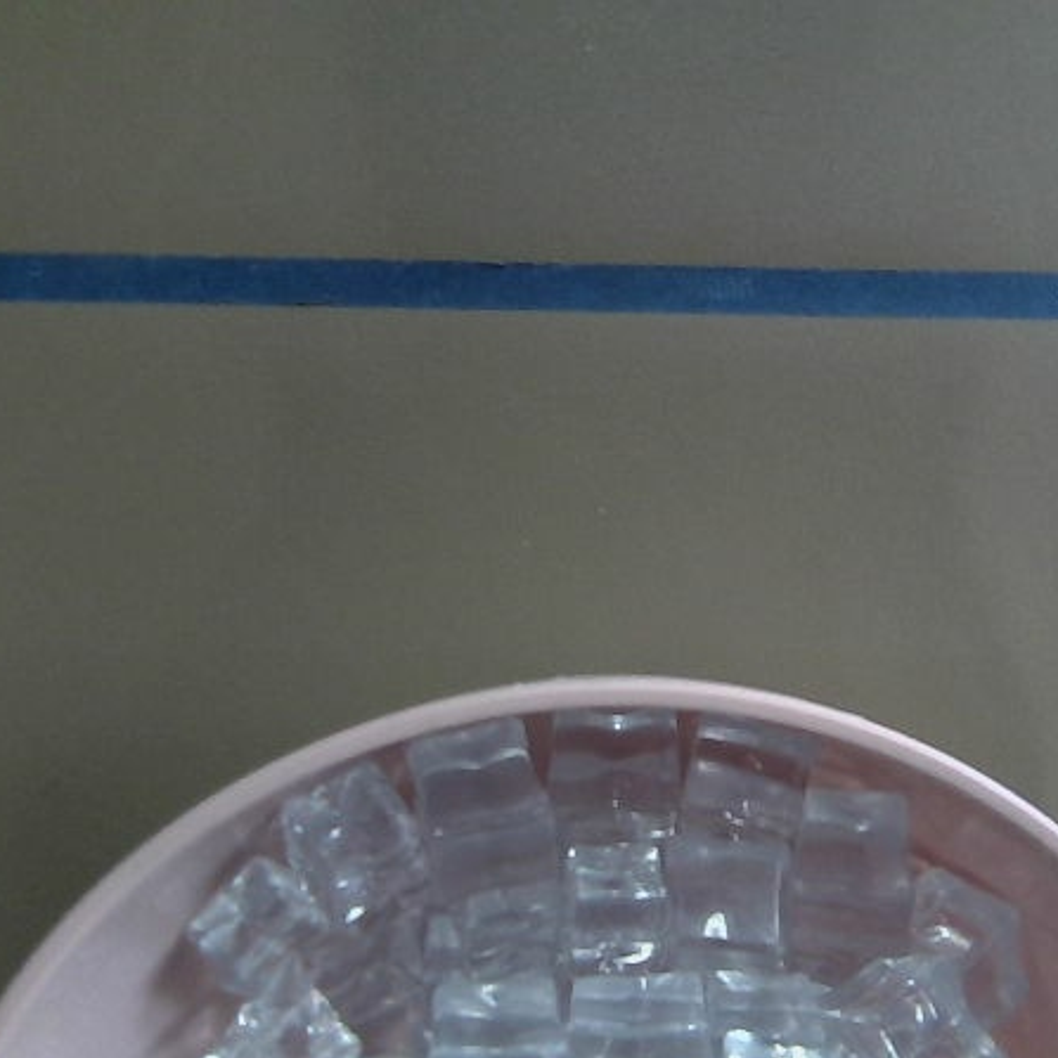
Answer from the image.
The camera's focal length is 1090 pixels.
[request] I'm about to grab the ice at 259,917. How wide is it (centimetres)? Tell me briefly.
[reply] It's about 2.1 centimetres across.
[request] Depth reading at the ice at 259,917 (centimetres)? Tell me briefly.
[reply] Estimated at 19.3 centimetres.
